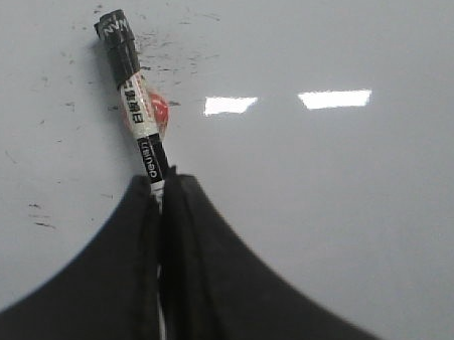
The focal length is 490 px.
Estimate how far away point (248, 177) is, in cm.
32.4
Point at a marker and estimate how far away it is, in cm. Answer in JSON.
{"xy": [115, 32], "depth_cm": 30.3}
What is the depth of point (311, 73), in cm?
32.8
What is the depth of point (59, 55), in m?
0.332
